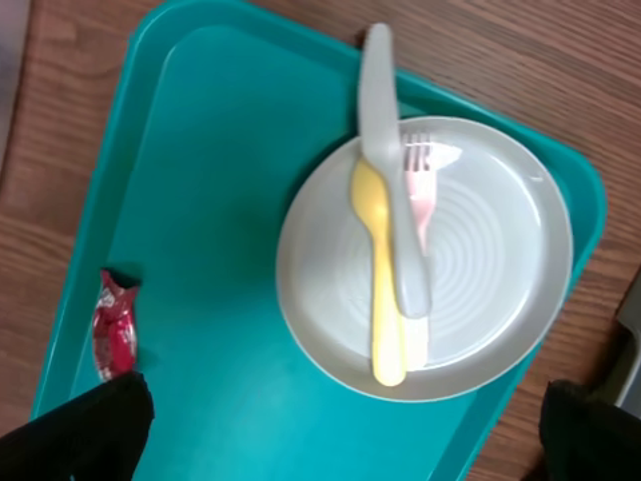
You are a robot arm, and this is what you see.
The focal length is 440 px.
How much more distant from the viewpoint is pixel 570,354 than pixel 588,207? Measure in m. No need to be exact. Around 0.04m.
Depth to pixel 597,330, please. Measure in m. No need to be exact. Around 0.30m.
How much distance separates the camera from pixel 561,436? Measure in m. No need to be exact. Around 0.08m.
What is the range offset of pixel 293,428 behind pixel 281,214? Measure in m. No need to be exact. Around 0.04m.
